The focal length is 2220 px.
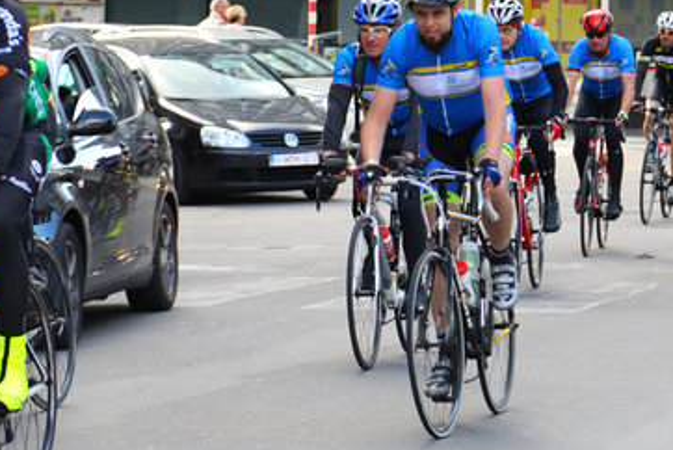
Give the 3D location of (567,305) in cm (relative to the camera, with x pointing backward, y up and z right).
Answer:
(-1328, -49, 139)

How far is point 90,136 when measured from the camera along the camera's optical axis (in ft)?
38.2

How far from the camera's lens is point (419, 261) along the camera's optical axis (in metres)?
8.65

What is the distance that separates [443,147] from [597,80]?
25.8 feet

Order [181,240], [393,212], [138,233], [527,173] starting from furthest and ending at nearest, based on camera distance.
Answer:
[181,240] → [527,173] → [138,233] → [393,212]

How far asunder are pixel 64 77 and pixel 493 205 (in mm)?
3816

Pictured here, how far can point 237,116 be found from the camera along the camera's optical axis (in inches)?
852

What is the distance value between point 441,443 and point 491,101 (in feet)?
4.69

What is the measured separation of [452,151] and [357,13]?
282cm

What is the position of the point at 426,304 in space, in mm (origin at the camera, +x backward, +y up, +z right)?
(-8683, -309, 352)

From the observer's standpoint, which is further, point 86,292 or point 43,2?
point 43,2

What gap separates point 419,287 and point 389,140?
3.53 meters

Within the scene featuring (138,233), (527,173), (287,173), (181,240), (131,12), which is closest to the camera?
(138,233)

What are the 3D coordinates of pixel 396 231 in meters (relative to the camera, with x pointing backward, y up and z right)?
(-10.96, -0.03, 0.30)

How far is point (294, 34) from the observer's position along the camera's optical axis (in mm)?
36724

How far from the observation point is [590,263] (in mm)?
15917

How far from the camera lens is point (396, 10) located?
40.1ft

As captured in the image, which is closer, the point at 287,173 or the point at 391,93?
the point at 391,93

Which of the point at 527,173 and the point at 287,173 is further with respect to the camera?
the point at 287,173

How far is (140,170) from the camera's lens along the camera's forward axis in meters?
12.6

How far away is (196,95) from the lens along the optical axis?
72.7ft

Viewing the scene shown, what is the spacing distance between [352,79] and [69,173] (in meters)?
1.93

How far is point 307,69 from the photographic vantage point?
79.9 feet
